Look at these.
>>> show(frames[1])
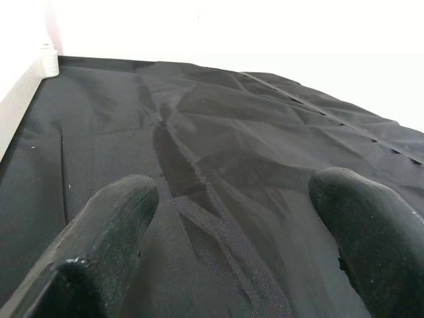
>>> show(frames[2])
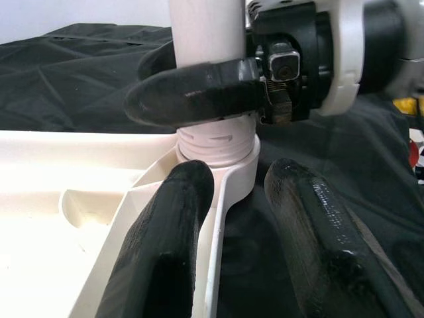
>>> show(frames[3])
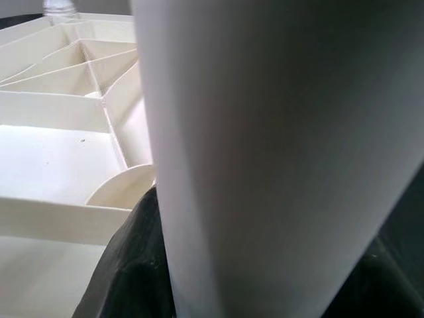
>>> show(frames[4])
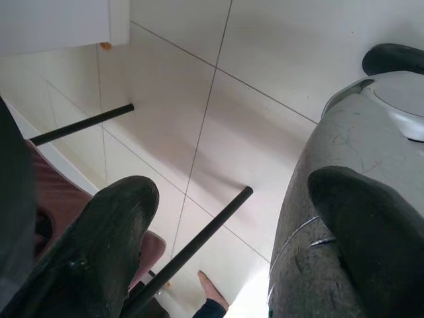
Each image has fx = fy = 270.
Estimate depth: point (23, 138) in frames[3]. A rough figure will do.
The distance between the camera and point (23, 138) in frames[3] comes out to 25 cm.
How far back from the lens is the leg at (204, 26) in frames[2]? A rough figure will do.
The z-distance from the camera to the leg at (204, 26) in frames[2] is 12 cm.
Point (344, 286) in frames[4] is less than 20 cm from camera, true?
yes
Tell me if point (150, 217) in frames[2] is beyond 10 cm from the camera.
no
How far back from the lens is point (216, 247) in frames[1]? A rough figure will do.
The image puts point (216, 247) in frames[1] at a depth of 16 cm.
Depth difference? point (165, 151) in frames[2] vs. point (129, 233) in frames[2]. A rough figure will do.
Relative to point (129, 233) in frames[2], point (165, 151) in frames[2] is further back by 13 cm.
